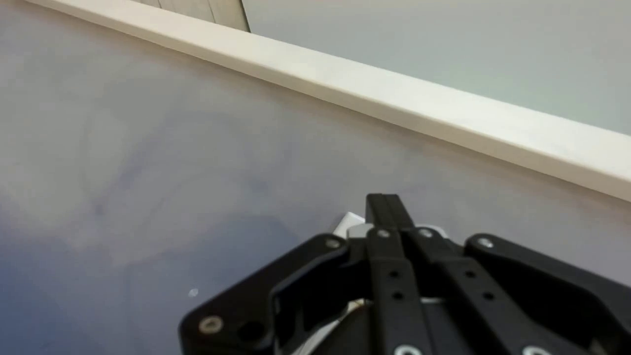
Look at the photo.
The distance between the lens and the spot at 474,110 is 0.262 m.
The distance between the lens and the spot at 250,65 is 0.329 m.
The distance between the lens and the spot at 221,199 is 0.247 m.
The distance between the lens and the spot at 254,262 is 0.214 m.
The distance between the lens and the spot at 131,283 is 0.212 m.
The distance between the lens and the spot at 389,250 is 0.116 m.
